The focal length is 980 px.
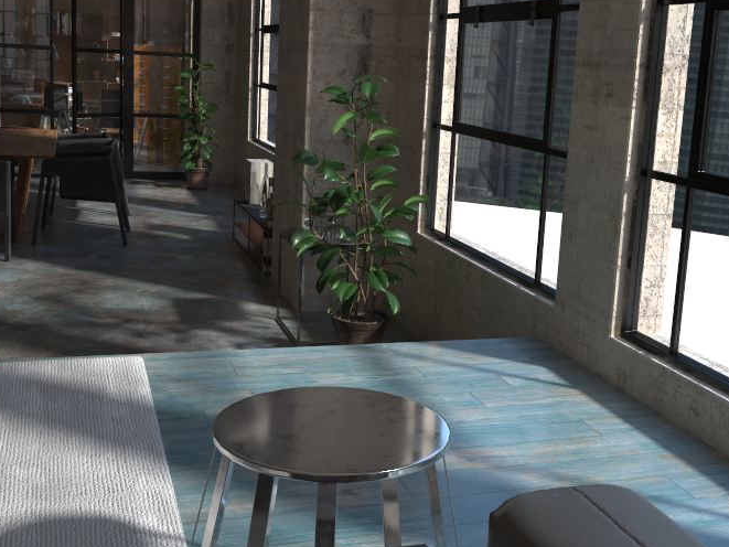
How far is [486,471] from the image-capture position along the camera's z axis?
2.88 m

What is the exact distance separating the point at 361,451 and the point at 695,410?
1.84 m

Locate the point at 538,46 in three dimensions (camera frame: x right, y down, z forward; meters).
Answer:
(0.80, -1.04, 4.40)

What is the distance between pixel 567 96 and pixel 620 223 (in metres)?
0.78

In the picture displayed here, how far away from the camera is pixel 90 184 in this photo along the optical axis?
8.00 m

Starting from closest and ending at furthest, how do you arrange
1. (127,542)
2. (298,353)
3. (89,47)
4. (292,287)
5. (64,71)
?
(127,542)
(298,353)
(292,287)
(89,47)
(64,71)

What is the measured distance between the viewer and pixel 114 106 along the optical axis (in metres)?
12.0

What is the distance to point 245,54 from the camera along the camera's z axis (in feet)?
37.7

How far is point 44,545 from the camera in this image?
7.73 ft

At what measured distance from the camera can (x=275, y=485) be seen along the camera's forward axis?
2.14 metres

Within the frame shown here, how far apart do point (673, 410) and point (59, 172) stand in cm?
591

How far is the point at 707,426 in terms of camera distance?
3.16 meters

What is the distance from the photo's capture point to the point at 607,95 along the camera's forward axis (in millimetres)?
3706

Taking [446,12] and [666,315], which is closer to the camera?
[666,315]

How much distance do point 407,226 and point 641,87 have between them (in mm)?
2600

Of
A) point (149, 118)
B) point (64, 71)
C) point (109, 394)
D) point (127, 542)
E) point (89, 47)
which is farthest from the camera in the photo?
point (64, 71)

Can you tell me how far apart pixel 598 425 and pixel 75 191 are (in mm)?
5763

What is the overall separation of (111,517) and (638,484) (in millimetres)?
1457

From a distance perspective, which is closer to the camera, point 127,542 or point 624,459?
point 127,542

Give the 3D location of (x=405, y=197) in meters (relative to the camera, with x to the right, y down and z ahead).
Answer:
(0.25, -0.47, 6.02)

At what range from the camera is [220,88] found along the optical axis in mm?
12110

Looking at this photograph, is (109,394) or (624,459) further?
(109,394)

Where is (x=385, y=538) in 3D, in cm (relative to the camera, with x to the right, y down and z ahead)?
(4, 45, 169)
